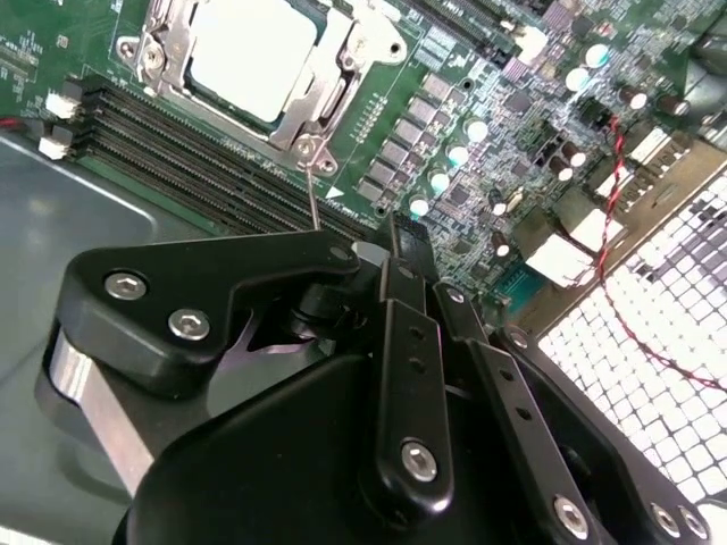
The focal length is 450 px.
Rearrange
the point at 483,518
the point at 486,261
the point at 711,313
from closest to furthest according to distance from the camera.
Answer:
1. the point at 483,518
2. the point at 711,313
3. the point at 486,261

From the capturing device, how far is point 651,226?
16.9 cm

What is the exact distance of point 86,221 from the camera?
19.4 centimetres

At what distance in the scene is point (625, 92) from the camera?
171 mm

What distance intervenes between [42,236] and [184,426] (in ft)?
0.504

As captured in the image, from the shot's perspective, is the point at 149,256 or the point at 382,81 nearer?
the point at 149,256

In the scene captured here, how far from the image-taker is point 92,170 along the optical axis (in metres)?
0.211

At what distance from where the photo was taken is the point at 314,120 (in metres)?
0.185

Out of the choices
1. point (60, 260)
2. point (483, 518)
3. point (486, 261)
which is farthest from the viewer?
point (486, 261)

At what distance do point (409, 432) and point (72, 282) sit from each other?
0.057 meters

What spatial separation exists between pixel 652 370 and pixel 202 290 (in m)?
0.139

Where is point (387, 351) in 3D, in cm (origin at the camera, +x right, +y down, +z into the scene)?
(0.5, 1.5, 8.3)

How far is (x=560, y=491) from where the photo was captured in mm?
68

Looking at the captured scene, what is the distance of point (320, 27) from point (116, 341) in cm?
14.5

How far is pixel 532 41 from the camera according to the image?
0.508ft

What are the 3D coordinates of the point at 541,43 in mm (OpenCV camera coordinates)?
(62, -78, 154)

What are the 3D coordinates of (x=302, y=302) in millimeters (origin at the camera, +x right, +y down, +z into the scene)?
(-14, 8, 109)

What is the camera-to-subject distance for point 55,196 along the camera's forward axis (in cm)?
19.5

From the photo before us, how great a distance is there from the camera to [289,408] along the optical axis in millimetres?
70

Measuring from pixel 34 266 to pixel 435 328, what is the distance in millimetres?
153

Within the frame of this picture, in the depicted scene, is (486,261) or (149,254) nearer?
(149,254)

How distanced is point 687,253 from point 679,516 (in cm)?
10.2

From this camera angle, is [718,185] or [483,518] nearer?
[483,518]
